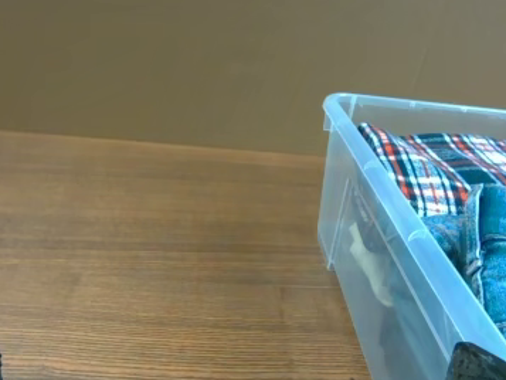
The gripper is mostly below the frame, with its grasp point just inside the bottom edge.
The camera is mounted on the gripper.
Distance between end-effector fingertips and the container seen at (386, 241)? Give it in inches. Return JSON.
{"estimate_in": 7.3}
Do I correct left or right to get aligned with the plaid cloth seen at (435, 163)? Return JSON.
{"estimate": "right"}
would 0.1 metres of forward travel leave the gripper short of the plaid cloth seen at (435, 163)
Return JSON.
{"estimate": true}
